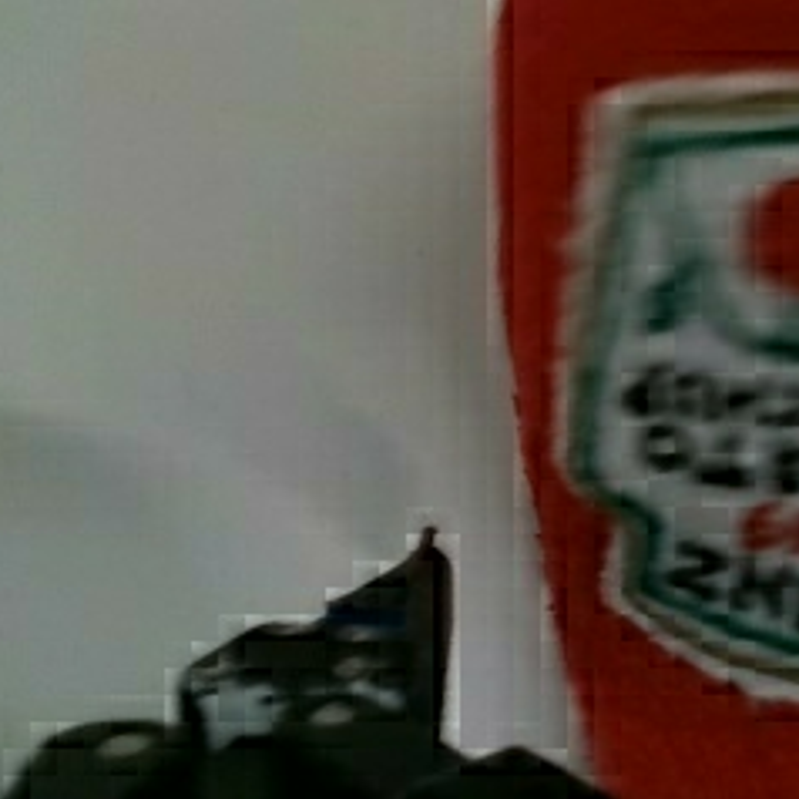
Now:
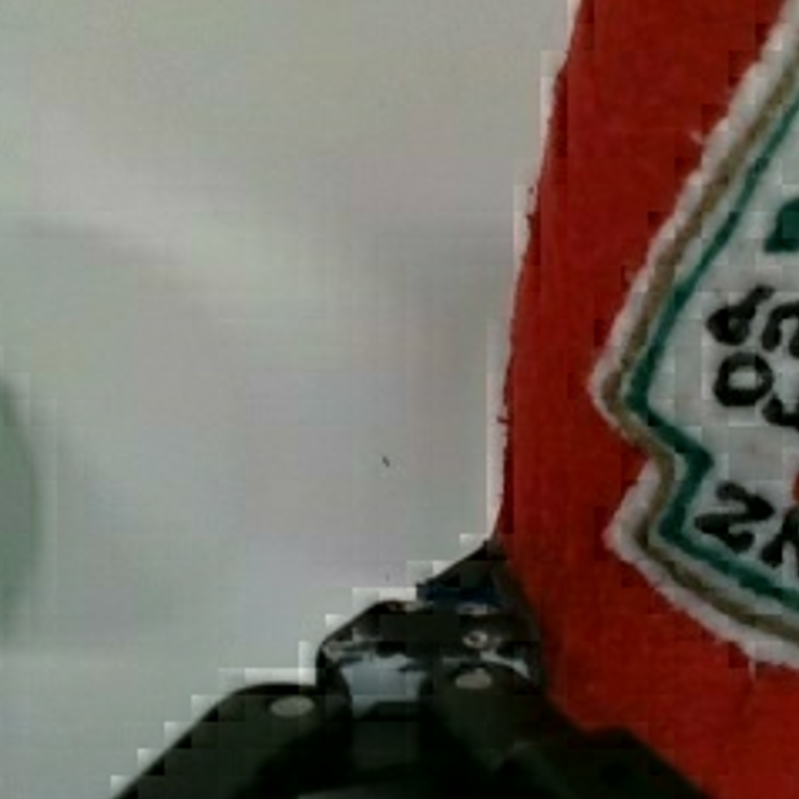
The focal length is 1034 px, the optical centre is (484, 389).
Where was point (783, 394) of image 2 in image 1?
moved
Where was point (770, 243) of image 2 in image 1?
moved
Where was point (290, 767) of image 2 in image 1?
on the gripper
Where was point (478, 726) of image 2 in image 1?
on the gripper
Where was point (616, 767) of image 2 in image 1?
on the gripper
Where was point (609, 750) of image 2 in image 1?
on the gripper
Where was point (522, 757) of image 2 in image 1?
on the gripper
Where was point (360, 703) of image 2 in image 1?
on the gripper
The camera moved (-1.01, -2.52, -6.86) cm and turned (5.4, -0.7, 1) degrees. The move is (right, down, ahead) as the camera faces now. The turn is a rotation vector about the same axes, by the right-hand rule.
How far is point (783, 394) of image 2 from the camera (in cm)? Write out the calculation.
In image 1: it moved, so can't triangulate
Depth by eye ≈ 11.8 cm
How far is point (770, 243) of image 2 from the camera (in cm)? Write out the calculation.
In image 1: it moved, so can't triangulate
Depth by eye ≈ 11.3 cm
